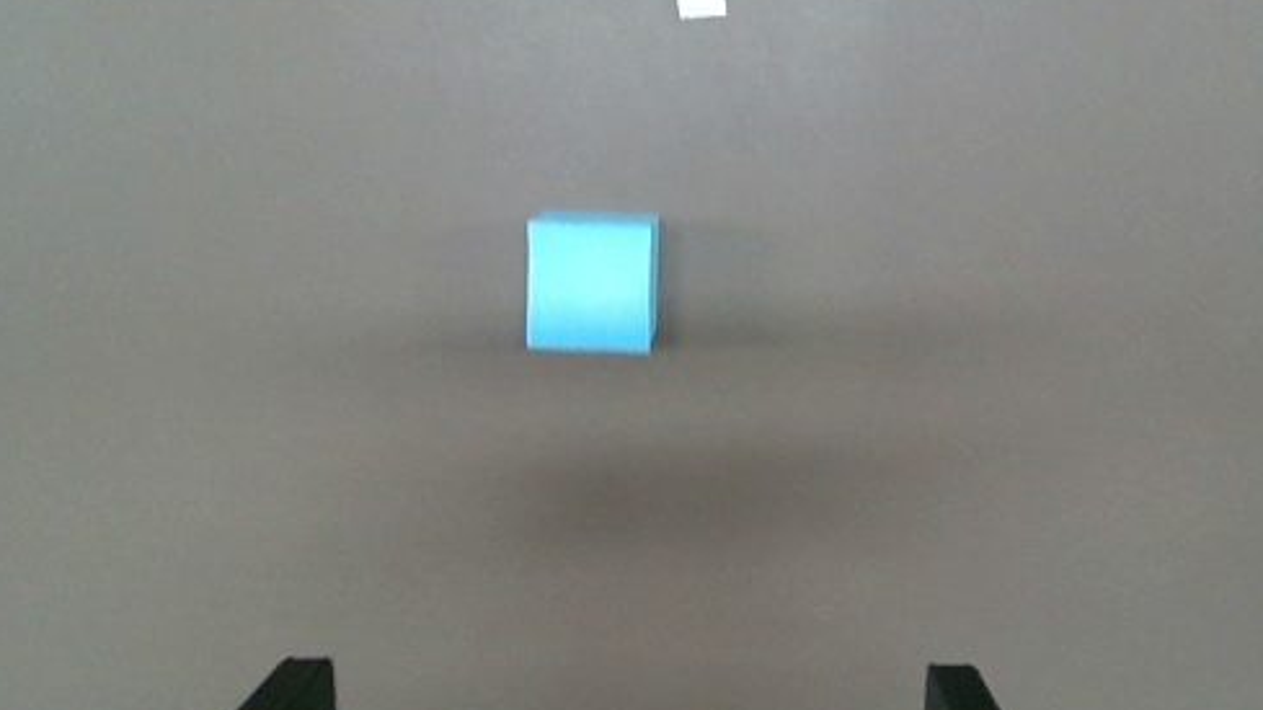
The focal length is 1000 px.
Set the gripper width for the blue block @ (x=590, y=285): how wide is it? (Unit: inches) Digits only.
2.4
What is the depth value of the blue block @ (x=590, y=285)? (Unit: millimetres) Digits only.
471
